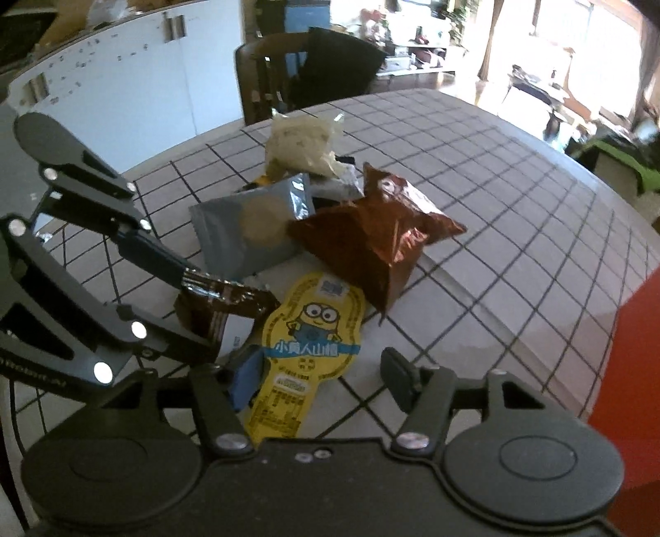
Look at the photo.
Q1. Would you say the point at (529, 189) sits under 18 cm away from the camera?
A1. no

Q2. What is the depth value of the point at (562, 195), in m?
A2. approx. 0.287 m

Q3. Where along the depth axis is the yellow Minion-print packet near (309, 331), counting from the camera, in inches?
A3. approx. 6.5 in

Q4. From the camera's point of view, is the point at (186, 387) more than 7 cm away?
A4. yes

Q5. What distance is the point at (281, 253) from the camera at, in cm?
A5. approx. 20.2 cm

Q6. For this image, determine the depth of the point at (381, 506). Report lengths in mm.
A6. approx. 38 mm

